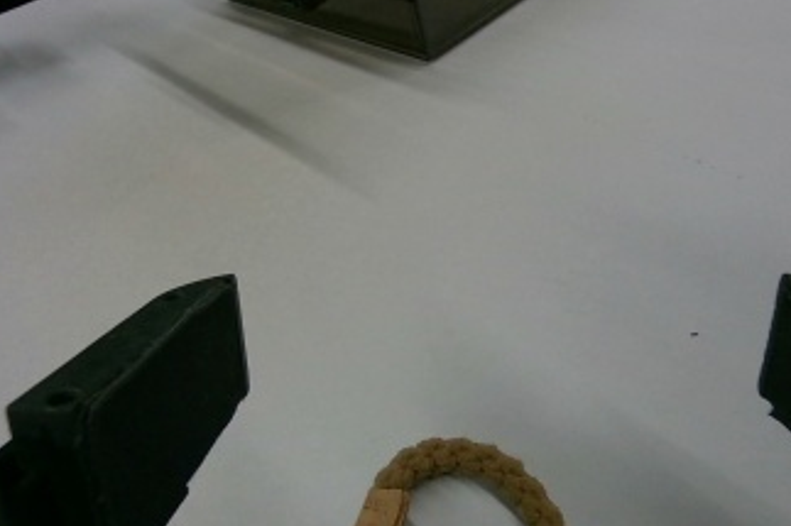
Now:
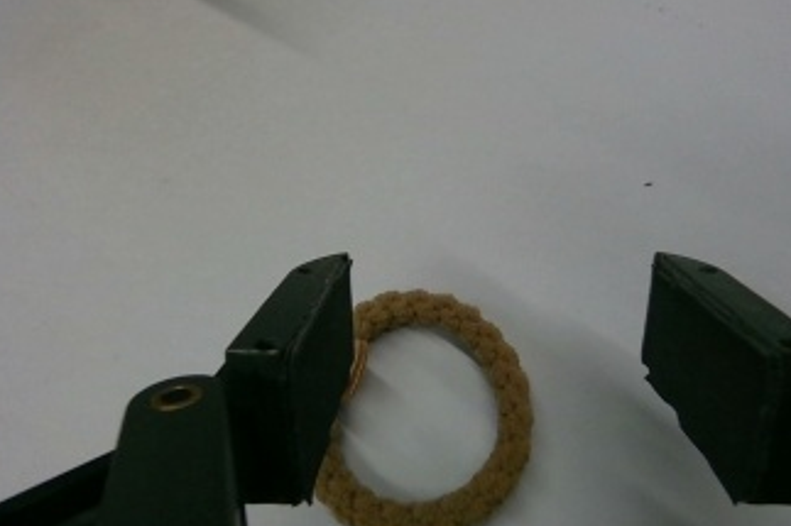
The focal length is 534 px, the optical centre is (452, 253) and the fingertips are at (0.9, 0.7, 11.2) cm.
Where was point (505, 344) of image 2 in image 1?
[549, 503]
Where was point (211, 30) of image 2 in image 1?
[282, 173]
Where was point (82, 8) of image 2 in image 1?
[173, 150]
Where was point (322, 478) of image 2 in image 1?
out of view
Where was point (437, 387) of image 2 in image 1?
out of view
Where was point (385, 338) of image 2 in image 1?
[428, 488]
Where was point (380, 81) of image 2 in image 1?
[432, 224]
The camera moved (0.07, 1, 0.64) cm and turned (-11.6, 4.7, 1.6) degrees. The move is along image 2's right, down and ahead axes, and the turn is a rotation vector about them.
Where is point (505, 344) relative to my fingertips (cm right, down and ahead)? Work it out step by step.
In image 1: (549, 503)
Lens distortion: small
Corrected for the turn = (549, 503) rotated by (11.6, -4.7, -1.6) degrees = (504, 377)
Disparity in y = 377 - 344 = 33 px
Pixels from centre = 377 - 253 = 124 px
Depth = (focal length * move down - pixels from centre * move ahead) / disparity = (534 * 1 - 124 * 0.64) / 33 = (534 - 79.36) / 33 = 454.64 / 33 = 13.8 cm
Right of the camera = (x - centre x) * depth / focal length = (505 - 452) * 13.8 / 534 = 1.4 cm
Down from the camera = (y - centre y) * depth / focal length = (344 - 253) * 13.8 / 534 = 2.4 cm
From the fingertips = (right, down, depth) - fingertips = (1.4, 2.4, 13.8) - (0.9, 0.7, 11.2) = (0.5, 1.7, 2.6) cm
Would closing now pinch that exact spot? no
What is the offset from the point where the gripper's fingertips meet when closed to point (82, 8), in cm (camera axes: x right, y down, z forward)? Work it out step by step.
In image 1: (173, 150)
Lens distortion: small, but the shift is too small to rely on once the turn is undone
Estimated depth: about 23.9 cm
Right of the camera: about -16.8 cm
Down from the camera: about -11.1 cm
From the fingertips = (right, down, depth) - fingertips = (-16.8, -11.1, 23.9) - (0.9, 0.7, 11.2) = (-17.7, -11.8, 12.7) cm
Would closing now pinch that exact spot? no
